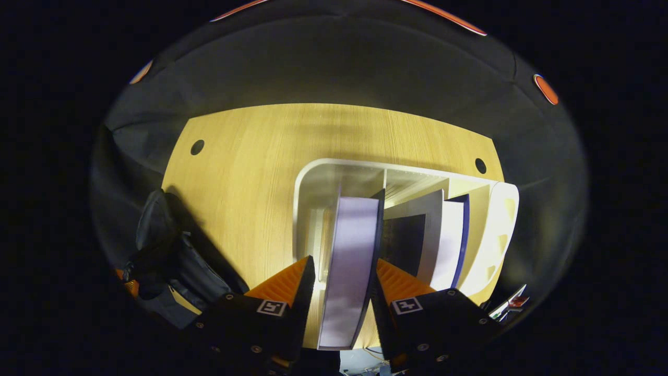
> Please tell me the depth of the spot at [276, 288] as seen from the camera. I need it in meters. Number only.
0.090
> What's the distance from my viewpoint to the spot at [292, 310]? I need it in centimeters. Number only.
6.8
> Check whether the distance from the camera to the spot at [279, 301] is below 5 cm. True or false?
False.
